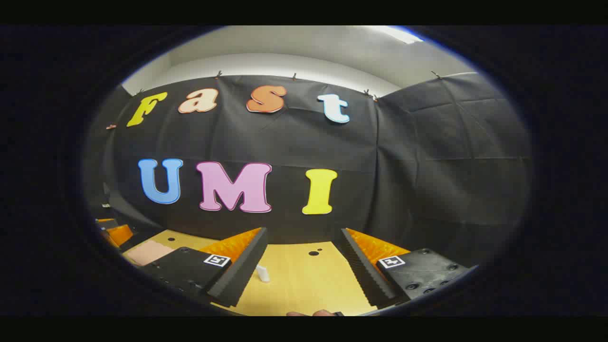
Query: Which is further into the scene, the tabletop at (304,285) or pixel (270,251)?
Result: Pixel (270,251).
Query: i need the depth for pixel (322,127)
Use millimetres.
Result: Around 680 millimetres.
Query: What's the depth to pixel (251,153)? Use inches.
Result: Around 24.4 inches.
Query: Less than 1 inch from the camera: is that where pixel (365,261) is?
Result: No.
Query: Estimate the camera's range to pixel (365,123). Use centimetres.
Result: Around 73.6 centimetres.
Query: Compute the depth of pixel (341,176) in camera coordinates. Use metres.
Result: Around 0.745 metres.
